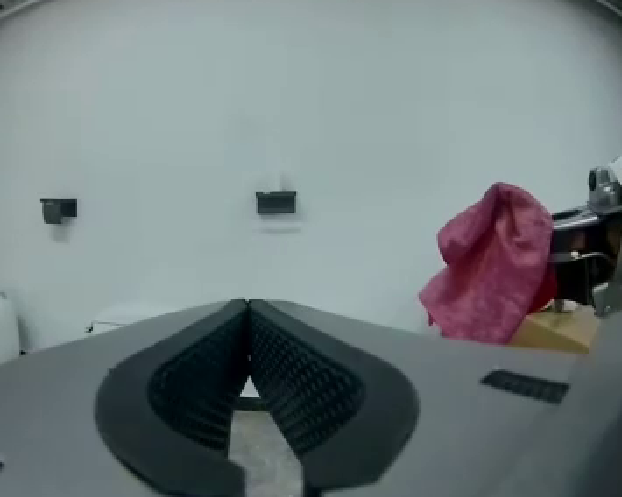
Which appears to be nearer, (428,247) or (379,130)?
(379,130)

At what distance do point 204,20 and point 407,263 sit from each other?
155.8 centimetres

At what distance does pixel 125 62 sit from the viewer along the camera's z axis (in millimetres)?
882

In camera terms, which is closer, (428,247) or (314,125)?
(314,125)

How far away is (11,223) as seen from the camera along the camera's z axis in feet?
3.101

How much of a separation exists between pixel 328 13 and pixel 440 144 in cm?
85.8

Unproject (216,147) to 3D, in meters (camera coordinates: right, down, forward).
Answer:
(-0.410, -0.434, 1.044)

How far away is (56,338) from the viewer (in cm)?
113.1

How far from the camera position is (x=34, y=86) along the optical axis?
796mm

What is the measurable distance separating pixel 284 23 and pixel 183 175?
907 mm

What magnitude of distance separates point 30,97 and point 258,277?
1.692 m

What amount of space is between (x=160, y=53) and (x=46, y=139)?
2.692 feet

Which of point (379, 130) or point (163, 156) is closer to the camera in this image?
point (163, 156)

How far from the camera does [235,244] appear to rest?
3.742 feet

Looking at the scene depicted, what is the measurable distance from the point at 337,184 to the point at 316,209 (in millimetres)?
142

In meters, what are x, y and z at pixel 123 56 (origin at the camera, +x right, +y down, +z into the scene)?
(-0.935, -0.942, 0.873)

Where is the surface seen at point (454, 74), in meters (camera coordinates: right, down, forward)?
(0.797, -0.834, 1.141)

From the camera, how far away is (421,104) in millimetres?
1141

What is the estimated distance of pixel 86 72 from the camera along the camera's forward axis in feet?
2.797

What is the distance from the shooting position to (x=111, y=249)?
1.070 metres

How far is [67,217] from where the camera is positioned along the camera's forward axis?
1.004m
